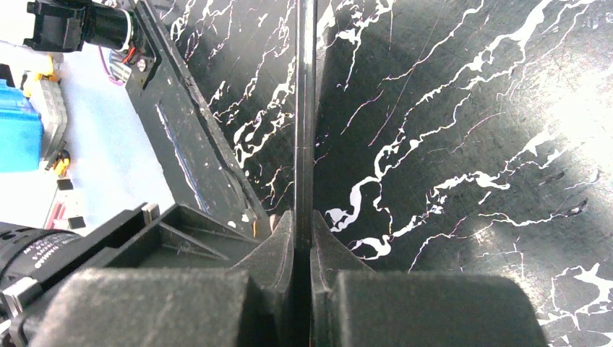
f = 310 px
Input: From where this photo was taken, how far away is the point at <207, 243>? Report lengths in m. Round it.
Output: About 0.19 m.
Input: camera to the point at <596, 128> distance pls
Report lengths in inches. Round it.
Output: It's 7 in away.
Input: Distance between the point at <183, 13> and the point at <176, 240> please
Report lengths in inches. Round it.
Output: That's roughly 14 in.
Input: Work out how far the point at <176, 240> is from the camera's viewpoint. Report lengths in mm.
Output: Looks like 181 mm.
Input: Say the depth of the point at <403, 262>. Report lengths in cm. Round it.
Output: Depth: 26 cm.
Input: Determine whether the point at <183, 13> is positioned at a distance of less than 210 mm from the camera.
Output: No.
